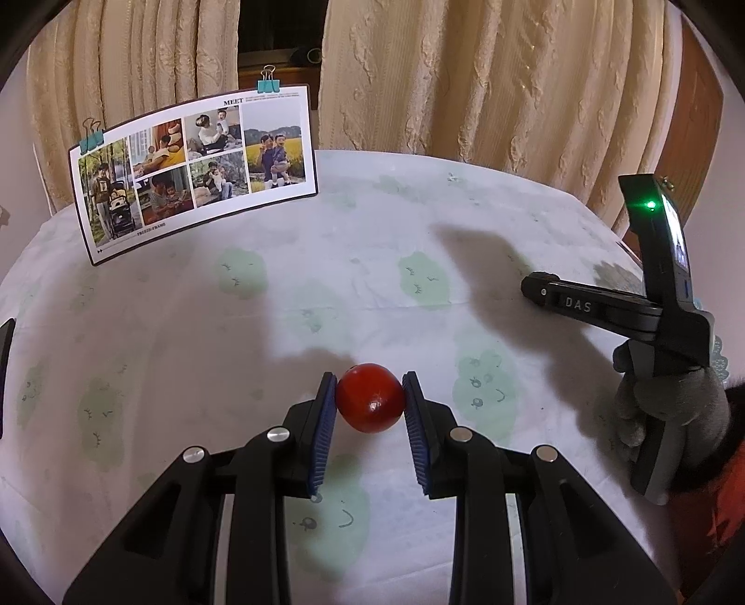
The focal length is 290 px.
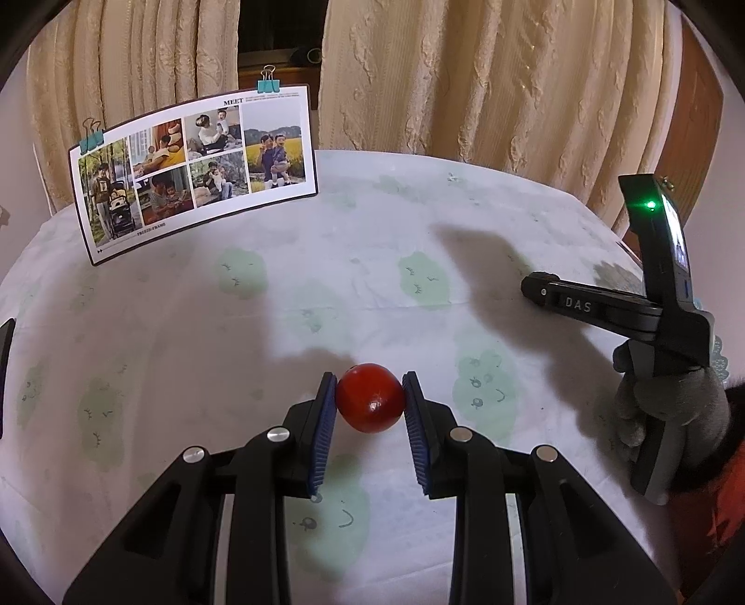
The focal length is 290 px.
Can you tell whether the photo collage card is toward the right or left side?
left

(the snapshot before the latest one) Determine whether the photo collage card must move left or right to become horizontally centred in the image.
right

